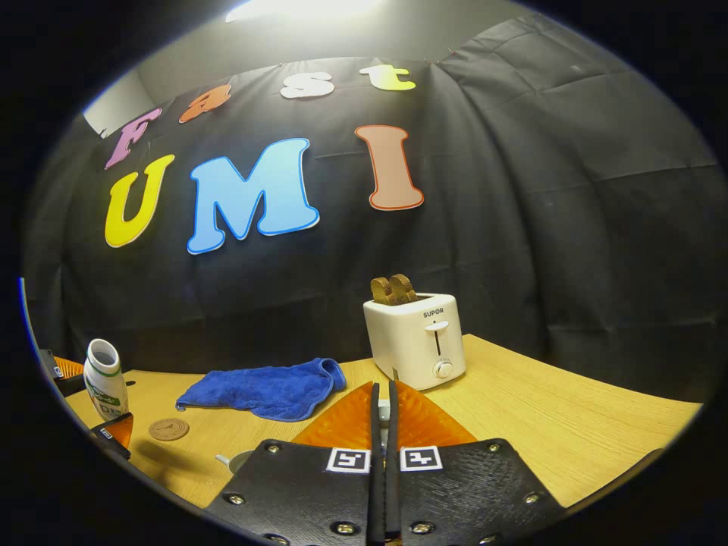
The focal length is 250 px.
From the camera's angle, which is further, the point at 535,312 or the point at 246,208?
the point at 246,208

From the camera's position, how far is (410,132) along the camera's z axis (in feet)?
2.12

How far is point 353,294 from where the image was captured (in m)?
0.57

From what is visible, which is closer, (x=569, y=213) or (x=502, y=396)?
(x=502, y=396)

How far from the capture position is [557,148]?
14.37 inches

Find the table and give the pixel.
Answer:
(572, 425)

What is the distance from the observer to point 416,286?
0.60 m

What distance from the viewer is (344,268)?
570 millimetres

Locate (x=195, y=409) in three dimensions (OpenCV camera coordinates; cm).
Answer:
(-33.3, 29.2, 31.1)

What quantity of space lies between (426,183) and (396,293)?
401 millimetres

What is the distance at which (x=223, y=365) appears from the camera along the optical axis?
514 millimetres

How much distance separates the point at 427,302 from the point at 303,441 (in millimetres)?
297

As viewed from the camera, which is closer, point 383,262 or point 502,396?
point 502,396

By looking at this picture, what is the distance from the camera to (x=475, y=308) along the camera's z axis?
0.58m

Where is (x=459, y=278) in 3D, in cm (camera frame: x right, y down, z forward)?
(25.3, 1.6, 61.2)

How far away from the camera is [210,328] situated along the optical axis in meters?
0.51

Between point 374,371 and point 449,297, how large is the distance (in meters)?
0.24

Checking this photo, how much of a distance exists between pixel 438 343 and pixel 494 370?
0.403ft
